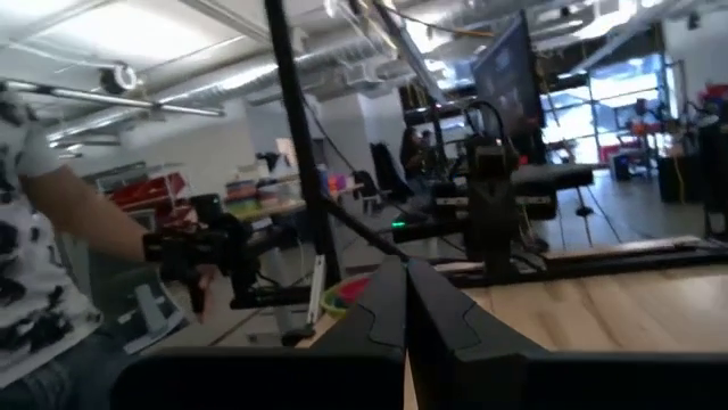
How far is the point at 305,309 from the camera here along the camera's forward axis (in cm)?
81.6

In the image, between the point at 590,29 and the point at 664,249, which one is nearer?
the point at 664,249

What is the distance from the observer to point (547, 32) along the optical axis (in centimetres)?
458.8

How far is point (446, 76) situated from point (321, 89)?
176.8 cm

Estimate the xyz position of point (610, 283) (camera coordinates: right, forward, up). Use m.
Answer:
(0.422, 0.636, -0.132)

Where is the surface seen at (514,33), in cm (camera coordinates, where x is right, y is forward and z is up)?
(47.7, 118.2, 55.6)

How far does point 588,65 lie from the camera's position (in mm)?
4815

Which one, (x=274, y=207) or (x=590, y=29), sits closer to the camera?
(x=274, y=207)

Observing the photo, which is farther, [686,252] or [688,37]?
[688,37]

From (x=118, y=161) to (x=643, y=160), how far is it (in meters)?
6.721

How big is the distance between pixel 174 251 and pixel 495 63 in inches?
49.73

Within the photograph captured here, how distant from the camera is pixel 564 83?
491.9cm

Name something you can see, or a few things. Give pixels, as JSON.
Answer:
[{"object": "person", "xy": [51, 240]}]

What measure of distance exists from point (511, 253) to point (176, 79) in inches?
194.97

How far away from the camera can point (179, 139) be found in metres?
4.708

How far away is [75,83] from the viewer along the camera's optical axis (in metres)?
3.970

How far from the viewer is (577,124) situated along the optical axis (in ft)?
16.076

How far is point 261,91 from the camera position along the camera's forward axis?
472.9cm
